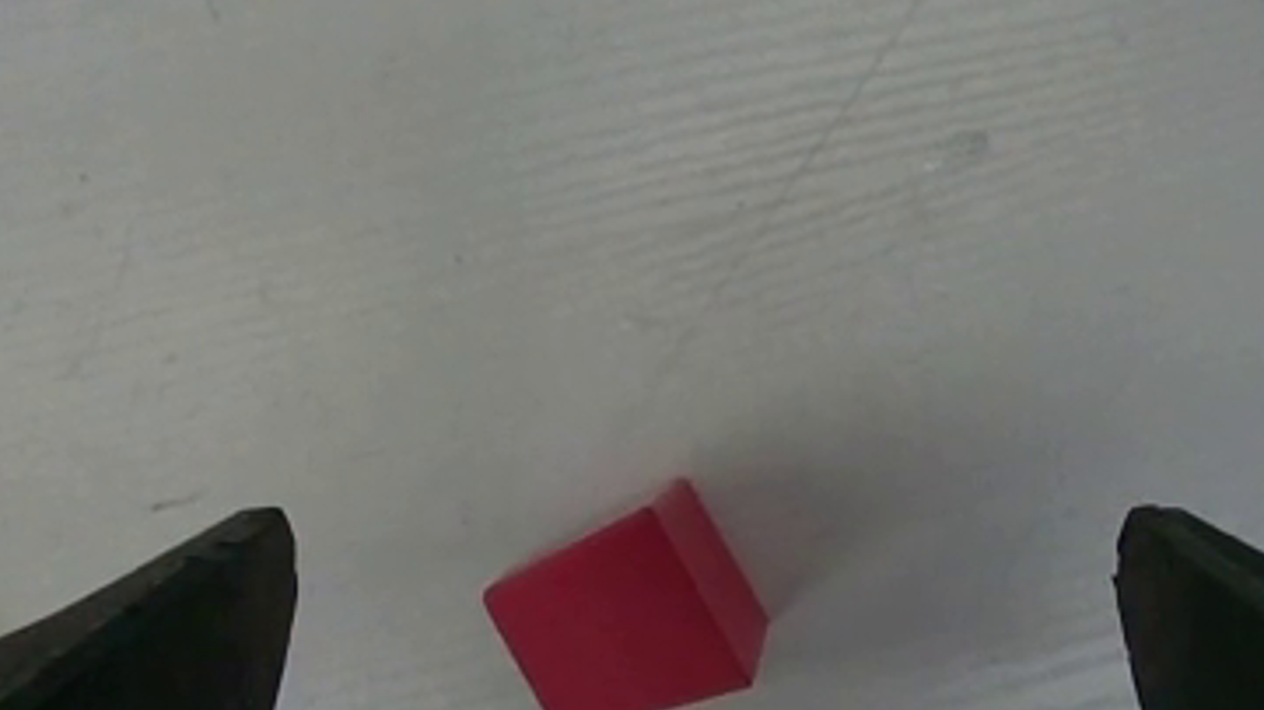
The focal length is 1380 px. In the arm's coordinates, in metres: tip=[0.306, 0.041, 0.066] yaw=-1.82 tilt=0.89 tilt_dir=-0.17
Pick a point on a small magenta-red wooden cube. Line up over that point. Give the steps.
Small magenta-red wooden cube: at (639, 620)
Spot straight below the gripper: (768, 458)
Offset right in the picture ≈ -0.017 m
Offset up in the picture ≈ -0.022 m
Picture right, in the arm's axes = (cos(yaw), sin(yaw)) = (cos(-1.82), sin(-1.82)) = (-0.247, -0.969)
Picture up, in the arm's axes = (-sin(yaw), cos(yaw)) = (0.969, -0.247)
Move = offset right × picture right + offset up × picture up = -0.017 × (-0.247, -0.969) + (-0.022) × (0.969, -0.247) = (-0.017, 0.022) m
New position = tip + move = (0.306, 0.041) + (-0.017, 0.022) = (0.289, 0.063) m
Length of the move = √((-0.017)² + 0.022²) = 0.028 m
Lined up before the move (within 0.02 m)? 0.028 ≥ 0.02, so no
